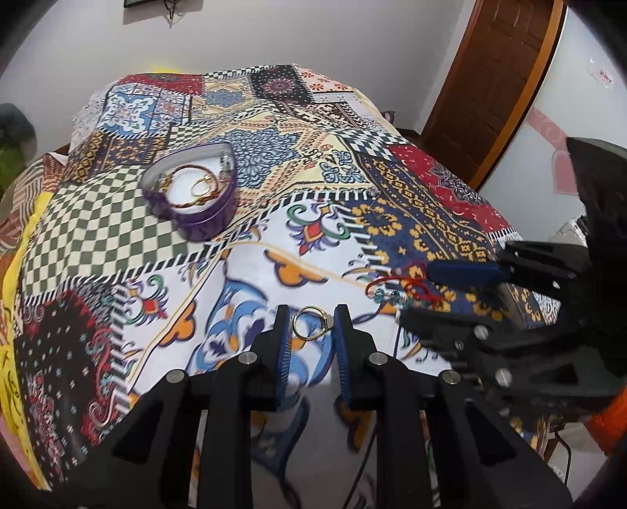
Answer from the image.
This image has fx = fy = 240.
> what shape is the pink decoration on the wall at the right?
it's shaped like a heart.
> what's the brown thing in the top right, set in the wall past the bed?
a wooden door
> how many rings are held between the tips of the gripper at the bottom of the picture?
there's just one ring between the tips.
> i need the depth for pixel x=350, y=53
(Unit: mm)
roughly 1139 mm
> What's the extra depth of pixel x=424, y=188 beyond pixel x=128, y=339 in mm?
roughly 148 mm
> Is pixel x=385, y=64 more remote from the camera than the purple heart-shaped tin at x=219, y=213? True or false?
true
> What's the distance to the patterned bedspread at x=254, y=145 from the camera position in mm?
roughly 270 mm
